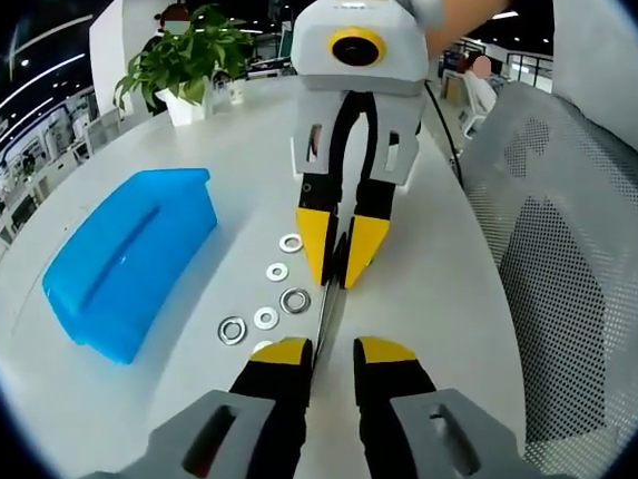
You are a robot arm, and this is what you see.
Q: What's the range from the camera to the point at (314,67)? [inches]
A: 4.2 in
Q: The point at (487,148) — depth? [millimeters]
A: 221 mm
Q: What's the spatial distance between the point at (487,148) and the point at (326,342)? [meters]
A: 0.283 m
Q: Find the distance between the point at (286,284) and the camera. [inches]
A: 6.2 in
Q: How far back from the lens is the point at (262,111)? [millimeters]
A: 522 mm
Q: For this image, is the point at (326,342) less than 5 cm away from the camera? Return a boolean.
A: False
